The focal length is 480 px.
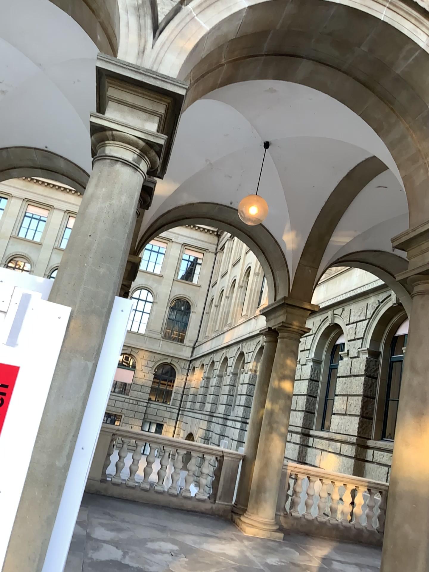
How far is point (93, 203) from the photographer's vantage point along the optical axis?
304 centimetres

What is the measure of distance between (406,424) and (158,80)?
128 inches

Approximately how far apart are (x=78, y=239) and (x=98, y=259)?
18 centimetres

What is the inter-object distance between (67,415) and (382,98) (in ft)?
13.0

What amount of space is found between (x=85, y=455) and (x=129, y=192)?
1766 millimetres

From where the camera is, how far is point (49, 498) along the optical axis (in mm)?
2691

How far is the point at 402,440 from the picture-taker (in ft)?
12.8

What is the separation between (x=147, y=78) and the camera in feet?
10.3

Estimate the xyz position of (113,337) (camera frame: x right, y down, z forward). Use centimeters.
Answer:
(-67, 39, 321)

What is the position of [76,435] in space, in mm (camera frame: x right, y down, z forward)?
(-855, 967, 2953)

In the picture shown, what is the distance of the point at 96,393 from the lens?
2.96 metres

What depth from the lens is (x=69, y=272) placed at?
9.57 feet

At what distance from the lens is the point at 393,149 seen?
482 centimetres

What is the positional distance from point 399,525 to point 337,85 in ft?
13.2

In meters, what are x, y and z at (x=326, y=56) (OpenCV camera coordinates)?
(1.05, -2.09, 4.45)

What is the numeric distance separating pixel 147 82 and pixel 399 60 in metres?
2.34

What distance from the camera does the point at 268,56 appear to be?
4.44m

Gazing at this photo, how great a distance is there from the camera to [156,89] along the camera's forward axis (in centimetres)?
318
